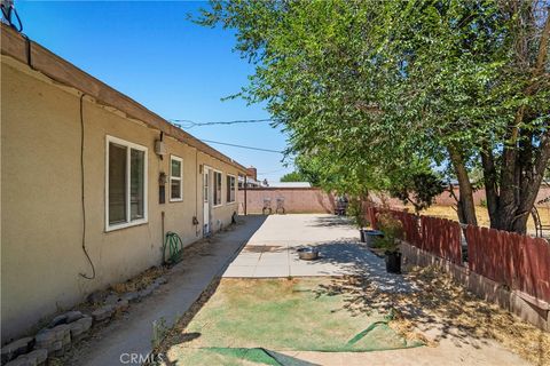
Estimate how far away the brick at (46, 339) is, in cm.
292.4
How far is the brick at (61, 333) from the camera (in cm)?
308.0
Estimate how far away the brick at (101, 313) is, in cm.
370.8
